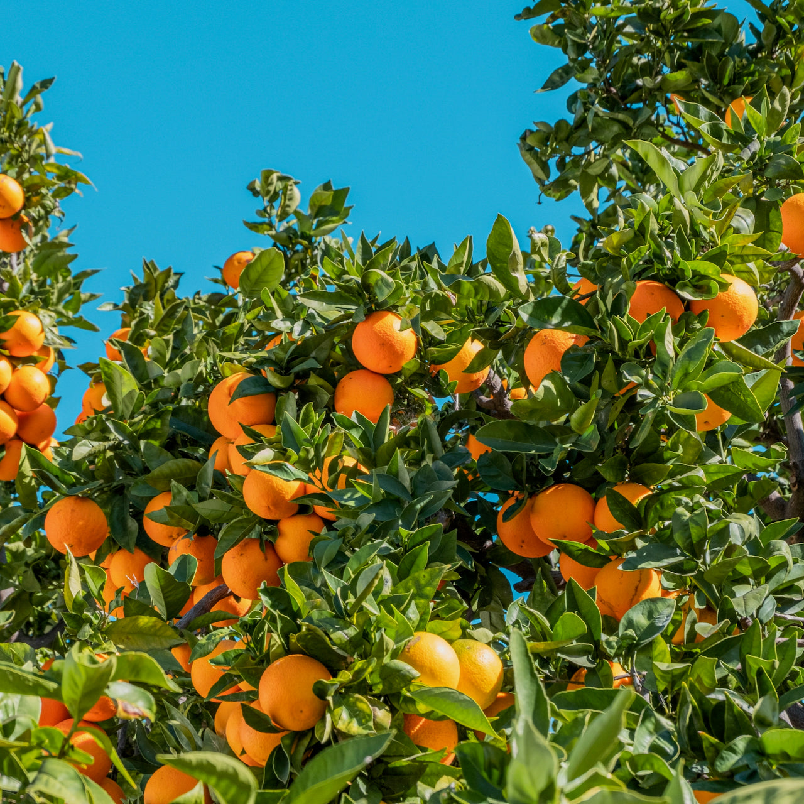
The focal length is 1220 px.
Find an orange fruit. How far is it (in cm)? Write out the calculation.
Pixel: (293, 691)
Edges: (290, 731), (296, 654)
Size in the image = √((296 - 290)² + (731 - 654)²) = 77 px
True size ≈ 7.2 cm
Depth = focal length · true size / size in the image = 1220 · 7.2 / 77 = 114.1 cm
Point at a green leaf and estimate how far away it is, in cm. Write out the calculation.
Pixel: (262, 272)
Edges: (244, 294), (281, 252)
Size in the image = √((281 - 244)² + (294 - 252)²) = 56 px
True size ≈ 7.8 cm
Depth = focal length · true size / size in the image = 1220 · 7.8 / 56 = 169.9 cm
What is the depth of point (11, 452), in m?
2.038
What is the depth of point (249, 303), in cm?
168.0
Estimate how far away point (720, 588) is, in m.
1.257
